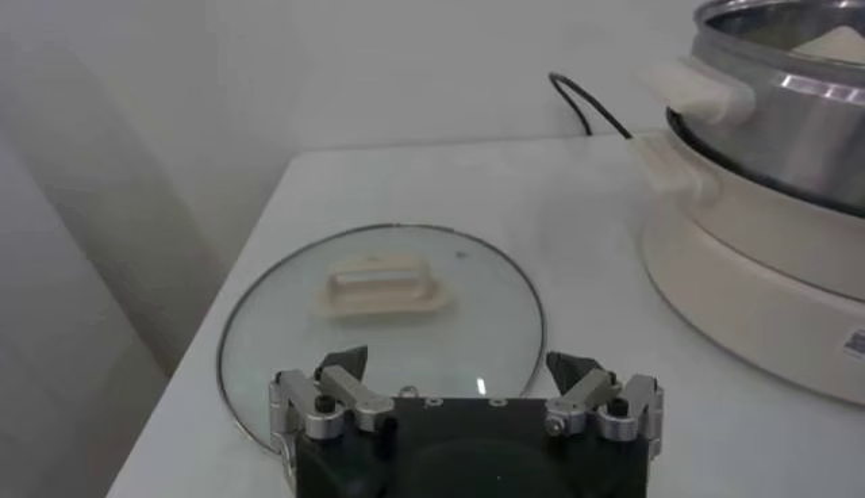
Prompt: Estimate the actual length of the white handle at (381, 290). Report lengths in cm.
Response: 9.6

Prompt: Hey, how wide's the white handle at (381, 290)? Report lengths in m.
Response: 0.050

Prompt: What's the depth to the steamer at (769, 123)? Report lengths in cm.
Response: 27.1

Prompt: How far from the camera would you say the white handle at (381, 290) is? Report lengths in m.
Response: 0.376

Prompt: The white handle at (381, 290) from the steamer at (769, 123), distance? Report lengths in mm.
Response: 294

